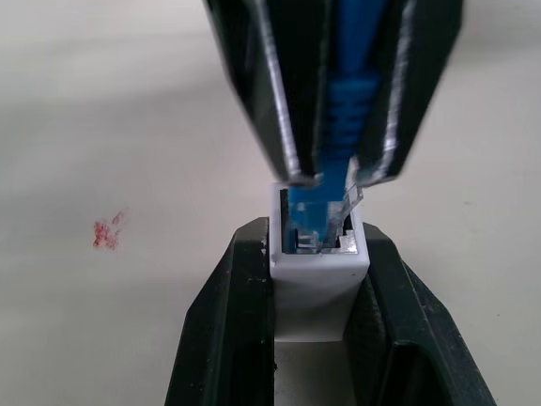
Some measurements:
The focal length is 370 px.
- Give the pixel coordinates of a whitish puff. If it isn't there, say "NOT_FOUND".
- NOT_FOUND
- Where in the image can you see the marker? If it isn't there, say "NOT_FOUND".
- NOT_FOUND
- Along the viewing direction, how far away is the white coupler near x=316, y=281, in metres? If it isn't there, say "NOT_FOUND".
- 0.068 meters
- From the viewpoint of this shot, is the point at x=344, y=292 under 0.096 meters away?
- yes
